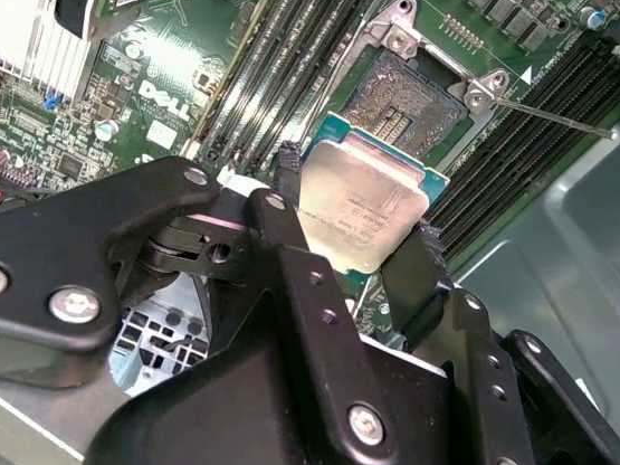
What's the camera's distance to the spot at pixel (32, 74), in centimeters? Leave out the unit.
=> 20.9
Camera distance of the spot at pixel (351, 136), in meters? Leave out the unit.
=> 0.137
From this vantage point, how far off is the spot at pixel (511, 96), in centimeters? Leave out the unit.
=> 21.0
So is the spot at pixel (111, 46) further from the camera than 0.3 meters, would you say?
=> No.
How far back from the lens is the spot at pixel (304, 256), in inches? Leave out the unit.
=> 3.6
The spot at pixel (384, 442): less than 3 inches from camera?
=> Yes.
